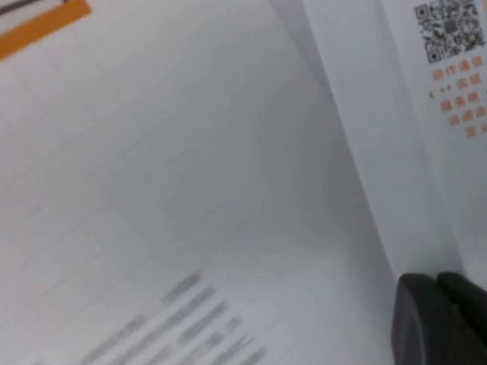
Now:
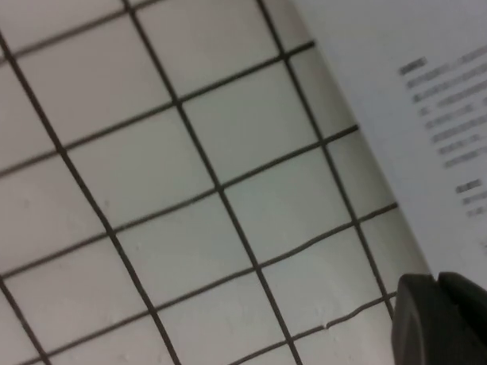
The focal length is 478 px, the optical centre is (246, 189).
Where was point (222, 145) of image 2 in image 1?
out of view
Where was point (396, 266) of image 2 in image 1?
out of view
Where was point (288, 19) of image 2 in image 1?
out of view
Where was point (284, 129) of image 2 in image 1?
out of view
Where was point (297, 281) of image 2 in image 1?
out of view
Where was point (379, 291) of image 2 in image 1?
out of view
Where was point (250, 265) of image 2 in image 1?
out of view
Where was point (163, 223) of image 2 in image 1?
out of view
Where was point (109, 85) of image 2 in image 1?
out of view
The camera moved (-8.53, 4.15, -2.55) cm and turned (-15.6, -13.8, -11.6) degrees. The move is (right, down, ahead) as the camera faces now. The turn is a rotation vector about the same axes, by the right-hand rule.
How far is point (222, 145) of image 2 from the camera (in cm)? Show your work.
Same point in image 1: out of view, so can't triangulate
Depth ~ 22.6 cm
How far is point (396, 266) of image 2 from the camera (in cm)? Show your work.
Same point in image 1: out of view, so can't triangulate
Depth ~ 24.9 cm
